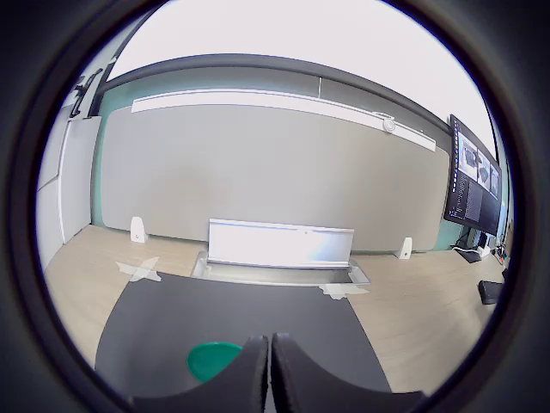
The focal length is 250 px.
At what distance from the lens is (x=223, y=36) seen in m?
0.377

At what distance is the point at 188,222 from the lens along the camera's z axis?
1.636 ft

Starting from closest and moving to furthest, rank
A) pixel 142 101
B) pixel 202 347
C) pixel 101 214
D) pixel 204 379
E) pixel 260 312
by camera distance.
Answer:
pixel 204 379 → pixel 202 347 → pixel 260 312 → pixel 142 101 → pixel 101 214

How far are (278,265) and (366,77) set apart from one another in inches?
19.28

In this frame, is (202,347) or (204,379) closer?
(204,379)

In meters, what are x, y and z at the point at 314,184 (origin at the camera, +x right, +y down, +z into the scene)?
(0.075, -0.059, 0.499)

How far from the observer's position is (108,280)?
30.5 cm

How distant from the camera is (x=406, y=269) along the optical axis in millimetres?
510

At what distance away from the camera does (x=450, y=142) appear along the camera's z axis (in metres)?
0.523

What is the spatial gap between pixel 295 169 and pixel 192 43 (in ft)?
1.371

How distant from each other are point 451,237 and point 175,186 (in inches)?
36.13

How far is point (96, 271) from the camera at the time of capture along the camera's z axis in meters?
0.311

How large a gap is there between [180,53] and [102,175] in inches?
14.29

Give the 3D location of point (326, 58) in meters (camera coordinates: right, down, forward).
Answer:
(0.113, -0.355, 0.420)

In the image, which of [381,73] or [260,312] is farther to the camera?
[381,73]

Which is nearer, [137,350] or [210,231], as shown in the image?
[137,350]

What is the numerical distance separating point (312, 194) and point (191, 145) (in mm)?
270

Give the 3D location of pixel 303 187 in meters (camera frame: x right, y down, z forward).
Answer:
(0.053, -0.053, 0.498)

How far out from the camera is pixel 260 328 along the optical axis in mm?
306

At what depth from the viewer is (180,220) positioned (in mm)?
495

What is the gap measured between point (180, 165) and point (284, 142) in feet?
0.719

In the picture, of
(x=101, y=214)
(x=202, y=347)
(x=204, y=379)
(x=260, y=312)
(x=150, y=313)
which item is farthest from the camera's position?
(x=101, y=214)

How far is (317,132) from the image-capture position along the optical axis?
465 millimetres
